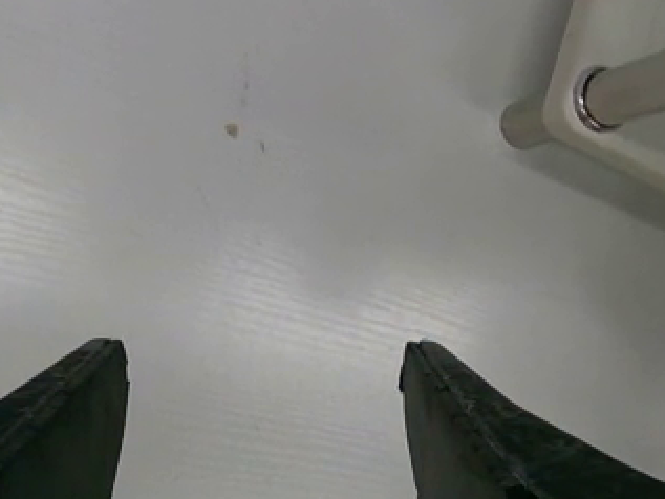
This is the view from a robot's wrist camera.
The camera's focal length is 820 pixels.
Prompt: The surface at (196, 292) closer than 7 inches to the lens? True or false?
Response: false

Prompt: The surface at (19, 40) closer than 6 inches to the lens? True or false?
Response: false

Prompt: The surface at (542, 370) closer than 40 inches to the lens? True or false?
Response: true

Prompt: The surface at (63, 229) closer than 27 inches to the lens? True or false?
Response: true

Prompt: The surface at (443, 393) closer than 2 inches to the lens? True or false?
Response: false

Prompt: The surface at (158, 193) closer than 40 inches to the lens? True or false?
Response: true

